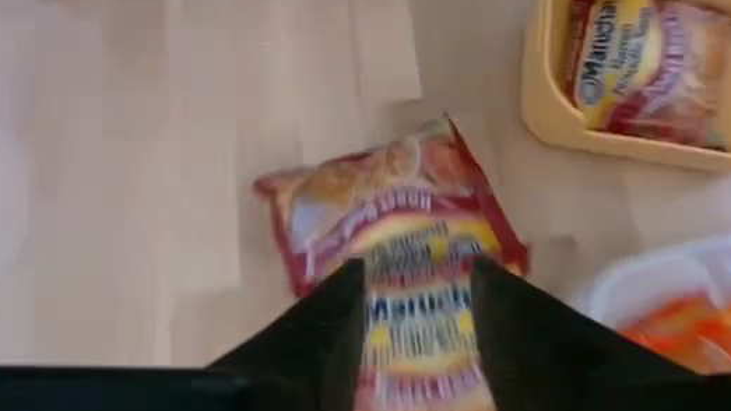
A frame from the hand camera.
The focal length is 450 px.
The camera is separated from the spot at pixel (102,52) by thirty-five centimetres.
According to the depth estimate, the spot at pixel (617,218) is thirty-three centimetres from the camera.
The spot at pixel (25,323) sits thirty-one centimetres from the camera.
